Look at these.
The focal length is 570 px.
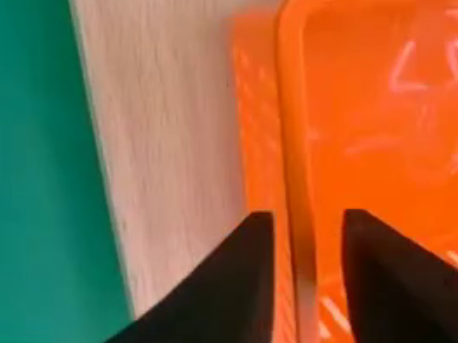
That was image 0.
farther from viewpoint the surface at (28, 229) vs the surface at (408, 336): surface at (28, 229)
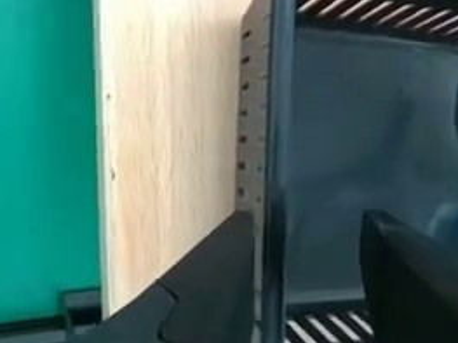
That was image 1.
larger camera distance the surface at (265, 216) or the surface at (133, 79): surface at (133, 79)
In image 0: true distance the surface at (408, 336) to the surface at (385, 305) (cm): 0.9
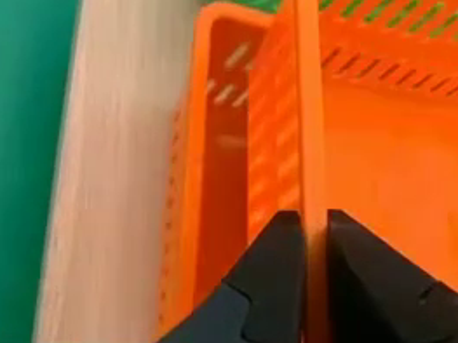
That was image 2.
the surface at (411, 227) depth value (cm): 17.6
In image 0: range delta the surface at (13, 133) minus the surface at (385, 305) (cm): 18.2
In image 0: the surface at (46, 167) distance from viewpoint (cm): 27.5
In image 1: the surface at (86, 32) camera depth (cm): 27.9
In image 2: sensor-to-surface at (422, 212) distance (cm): 17.8
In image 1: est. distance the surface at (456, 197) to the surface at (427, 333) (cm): 11.8
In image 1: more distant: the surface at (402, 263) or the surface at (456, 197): surface at (456, 197)
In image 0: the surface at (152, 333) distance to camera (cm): 6.3
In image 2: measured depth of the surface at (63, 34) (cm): 33.1
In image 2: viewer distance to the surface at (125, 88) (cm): 18.9
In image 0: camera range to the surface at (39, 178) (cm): 27.6
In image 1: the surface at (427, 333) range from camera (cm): 7.6
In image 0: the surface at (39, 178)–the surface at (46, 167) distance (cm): 0.6
